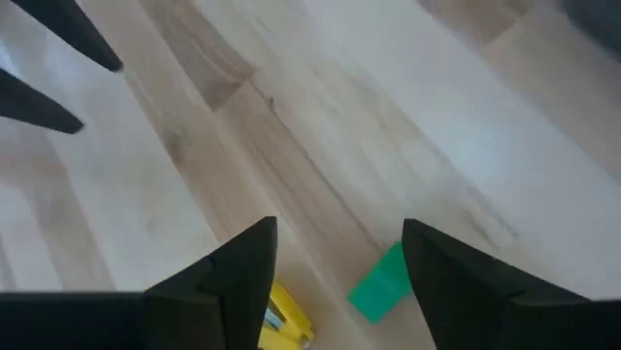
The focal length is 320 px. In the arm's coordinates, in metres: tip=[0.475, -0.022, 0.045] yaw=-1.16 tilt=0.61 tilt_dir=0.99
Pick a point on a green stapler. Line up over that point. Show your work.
Green stapler: at (381, 285)
Going straight down, the gripper lands at: (372, 227)
Gap right in the image ≈ 0.008 m
Gap up in the image ≈ -0.024 m
Image right, in the arm's axes = (cos(yaw), sin(yaw)) = (cos(-1.16), sin(-1.16)) = (0.399, -0.917)
Image up, in the arm's axes = (-sin(yaw), cos(yaw)) = (0.917, 0.399)
Move = gap right × image right + gap up × image up = 0.008 × (0.399, -0.917) + (-0.024) × (0.917, 0.399) = (-0.019, -0.017) m
Target = tip + move = (0.475, -0.022) + (-0.019, -0.017) = (0.456, -0.039) m
Length of the move = √((-0.019)² + (-0.017)²) = 0.025 m
Lined up before moving (within 0.02 m)? 0.025 ≥ 0.02, so no
